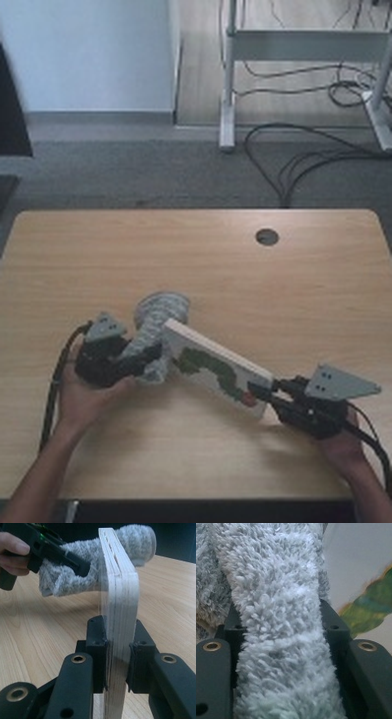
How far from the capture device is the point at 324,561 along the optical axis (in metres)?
0.093

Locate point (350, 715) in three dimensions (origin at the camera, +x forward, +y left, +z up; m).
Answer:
(0.069, -0.017, -0.029)

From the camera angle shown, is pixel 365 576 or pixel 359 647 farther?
pixel 365 576

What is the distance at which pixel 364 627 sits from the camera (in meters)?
0.156

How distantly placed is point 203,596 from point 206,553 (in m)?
0.019

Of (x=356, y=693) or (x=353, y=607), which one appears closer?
(x=356, y=693)

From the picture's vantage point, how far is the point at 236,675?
0.070 metres

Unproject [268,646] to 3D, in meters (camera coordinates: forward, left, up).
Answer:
(0.068, 0.008, -0.008)

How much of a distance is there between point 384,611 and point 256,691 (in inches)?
4.30

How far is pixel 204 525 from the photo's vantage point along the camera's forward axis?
86 millimetres

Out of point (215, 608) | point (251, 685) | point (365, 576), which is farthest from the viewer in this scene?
point (365, 576)

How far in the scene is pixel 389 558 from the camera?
0.108m

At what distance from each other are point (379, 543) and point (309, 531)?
0.035 m

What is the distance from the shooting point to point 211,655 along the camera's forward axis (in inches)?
2.60

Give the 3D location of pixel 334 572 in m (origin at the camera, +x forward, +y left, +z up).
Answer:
(0.100, -0.018, 0.022)

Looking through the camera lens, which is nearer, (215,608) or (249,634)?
(249,634)

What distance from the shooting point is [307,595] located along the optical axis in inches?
2.98

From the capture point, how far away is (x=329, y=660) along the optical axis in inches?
2.96

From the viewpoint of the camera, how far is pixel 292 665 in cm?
6.7

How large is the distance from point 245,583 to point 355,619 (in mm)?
91

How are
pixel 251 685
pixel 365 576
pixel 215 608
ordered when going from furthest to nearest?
1. pixel 365 576
2. pixel 215 608
3. pixel 251 685

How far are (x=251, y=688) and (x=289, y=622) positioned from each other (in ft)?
0.079

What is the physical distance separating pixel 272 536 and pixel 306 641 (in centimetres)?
4.1
